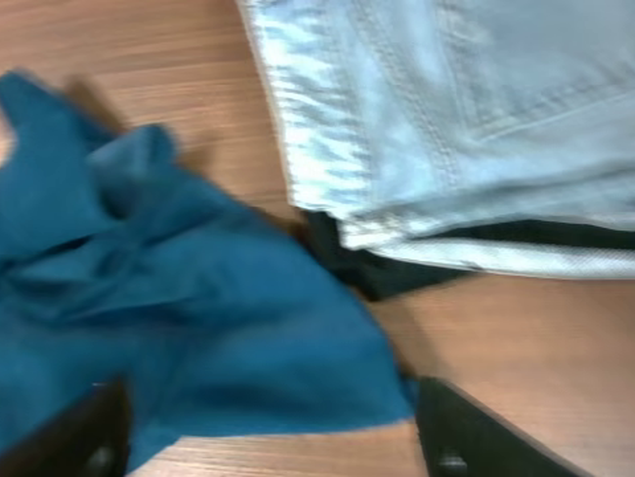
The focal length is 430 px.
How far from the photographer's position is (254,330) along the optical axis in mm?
294

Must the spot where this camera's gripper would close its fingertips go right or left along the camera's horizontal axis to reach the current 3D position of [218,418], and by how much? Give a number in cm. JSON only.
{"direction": "left", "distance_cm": 5.9}

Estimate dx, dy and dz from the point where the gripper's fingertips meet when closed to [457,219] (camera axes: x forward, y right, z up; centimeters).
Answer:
(14.6, 8.3, 4.5)

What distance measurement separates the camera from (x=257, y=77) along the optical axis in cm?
30.7

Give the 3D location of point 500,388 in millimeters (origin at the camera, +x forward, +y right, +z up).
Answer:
(284, 117, -96)

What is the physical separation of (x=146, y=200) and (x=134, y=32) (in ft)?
0.441

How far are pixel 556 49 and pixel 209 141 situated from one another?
220mm

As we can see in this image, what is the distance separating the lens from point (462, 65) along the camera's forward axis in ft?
0.759

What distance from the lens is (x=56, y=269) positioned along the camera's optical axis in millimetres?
309

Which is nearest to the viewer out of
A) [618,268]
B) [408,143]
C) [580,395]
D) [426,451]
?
[426,451]

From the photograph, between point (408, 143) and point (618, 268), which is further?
point (618, 268)

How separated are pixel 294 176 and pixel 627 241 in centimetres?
18.3

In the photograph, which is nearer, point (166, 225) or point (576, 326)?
point (576, 326)

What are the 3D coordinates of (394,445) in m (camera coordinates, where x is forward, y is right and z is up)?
(0.294, 0.052, -0.140)

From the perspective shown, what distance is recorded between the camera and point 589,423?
10.91 inches

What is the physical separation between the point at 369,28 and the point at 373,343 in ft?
0.617

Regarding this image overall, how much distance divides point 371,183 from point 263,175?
111 millimetres

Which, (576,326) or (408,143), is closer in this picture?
(408,143)

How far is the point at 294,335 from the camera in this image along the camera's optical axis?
28.7 cm

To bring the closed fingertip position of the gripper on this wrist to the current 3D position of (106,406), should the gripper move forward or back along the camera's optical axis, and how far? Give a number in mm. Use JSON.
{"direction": "back", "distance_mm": 19}

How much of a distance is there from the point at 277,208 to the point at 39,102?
199mm

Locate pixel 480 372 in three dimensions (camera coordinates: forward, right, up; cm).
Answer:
(28.6, 10.5, -8.7)

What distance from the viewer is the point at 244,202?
1.014ft

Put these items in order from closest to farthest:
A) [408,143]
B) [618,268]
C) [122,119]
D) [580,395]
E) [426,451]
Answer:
[426,451]
[408,143]
[618,268]
[580,395]
[122,119]

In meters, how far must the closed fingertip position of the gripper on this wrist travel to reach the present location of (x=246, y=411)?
0.211

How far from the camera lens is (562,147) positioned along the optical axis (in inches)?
8.58

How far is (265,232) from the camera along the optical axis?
29.6 cm
